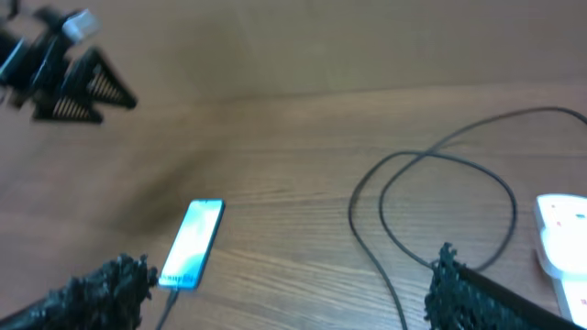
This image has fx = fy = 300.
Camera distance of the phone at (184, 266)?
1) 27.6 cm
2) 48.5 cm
2
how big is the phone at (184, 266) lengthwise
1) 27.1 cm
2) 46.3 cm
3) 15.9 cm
3
